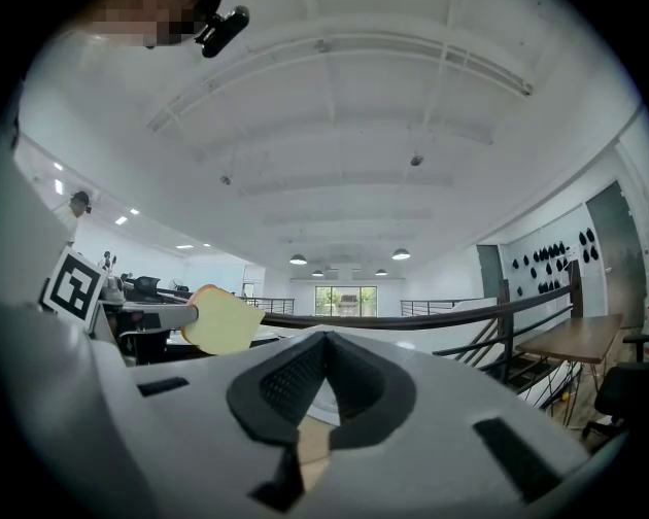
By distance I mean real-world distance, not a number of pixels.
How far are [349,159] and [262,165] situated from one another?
1.79 metres

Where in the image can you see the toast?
(221, 319)

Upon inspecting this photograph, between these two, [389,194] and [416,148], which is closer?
[416,148]

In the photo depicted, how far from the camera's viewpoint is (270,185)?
3.45m

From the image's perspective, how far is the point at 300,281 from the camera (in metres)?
7.85

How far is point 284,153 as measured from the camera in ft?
8.39

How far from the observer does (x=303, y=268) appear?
25.523ft

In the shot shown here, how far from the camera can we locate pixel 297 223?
4.83m

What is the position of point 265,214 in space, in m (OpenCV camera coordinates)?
(-1.810, -1.366, 4.474)

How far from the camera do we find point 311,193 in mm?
3662

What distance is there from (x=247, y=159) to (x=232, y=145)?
40.4cm

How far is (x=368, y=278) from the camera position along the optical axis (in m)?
7.36

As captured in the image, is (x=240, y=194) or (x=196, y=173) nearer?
(x=196, y=173)

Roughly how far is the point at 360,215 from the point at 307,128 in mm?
2933

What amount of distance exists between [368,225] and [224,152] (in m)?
4.24

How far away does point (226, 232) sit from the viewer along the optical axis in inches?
197.13

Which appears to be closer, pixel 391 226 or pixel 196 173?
pixel 196 173

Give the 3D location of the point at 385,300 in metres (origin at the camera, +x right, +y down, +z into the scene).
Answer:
(2.929, 1.957, 7.053)
